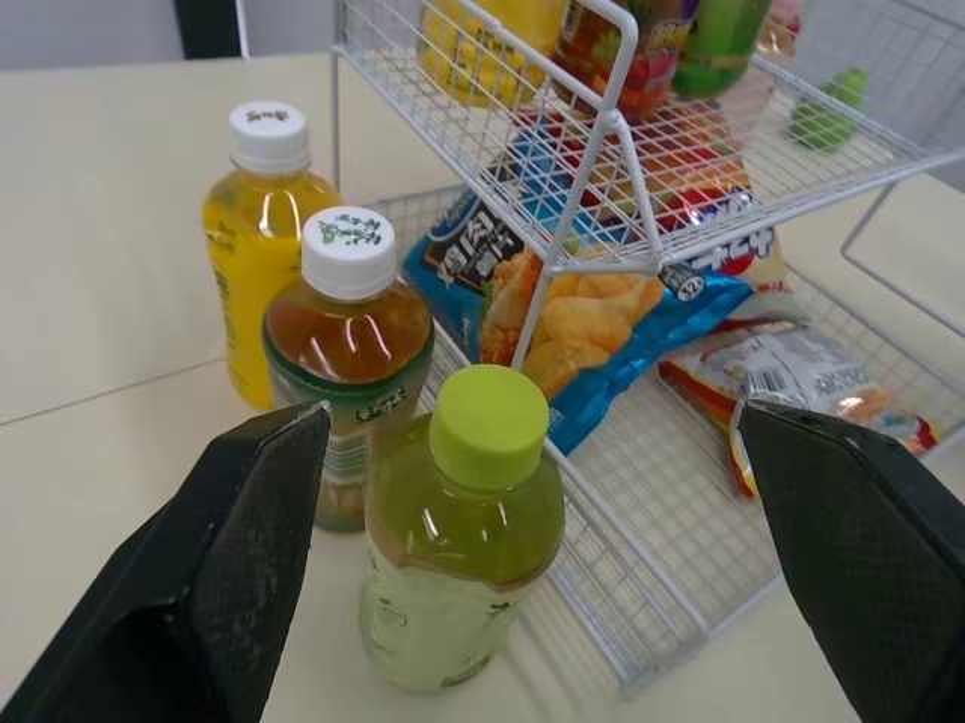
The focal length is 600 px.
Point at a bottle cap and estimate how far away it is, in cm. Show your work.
Pixel: (490, 417)
Edges: (471, 489), (504, 368)
Apparent size = √((504 - 471)² + (489 - 368)²) = 125 px
Physical size ≈ 3.3 cm
Distance from the camera = focal length × physical size / apparent size = 600 × 3.3 / 125 = 15.8 cm
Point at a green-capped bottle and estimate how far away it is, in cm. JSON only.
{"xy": [715, 59], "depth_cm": 31.1}
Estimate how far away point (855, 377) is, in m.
0.348
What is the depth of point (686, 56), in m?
0.311
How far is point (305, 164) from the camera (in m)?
0.239
